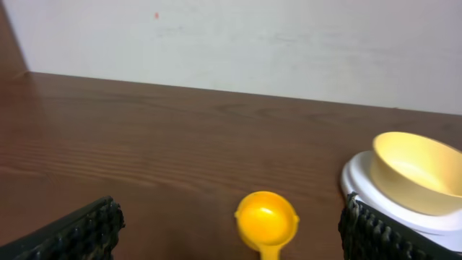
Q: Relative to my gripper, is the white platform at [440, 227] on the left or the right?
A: right
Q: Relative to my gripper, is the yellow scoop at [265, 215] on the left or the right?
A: right
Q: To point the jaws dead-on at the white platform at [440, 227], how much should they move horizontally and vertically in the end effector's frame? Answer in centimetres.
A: right by 22.7 centimetres, then down by 13.4 centimetres
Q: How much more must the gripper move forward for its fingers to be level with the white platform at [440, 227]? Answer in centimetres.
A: about 11.1 centimetres
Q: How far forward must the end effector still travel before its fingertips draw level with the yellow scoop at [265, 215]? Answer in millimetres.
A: about 132 millimetres
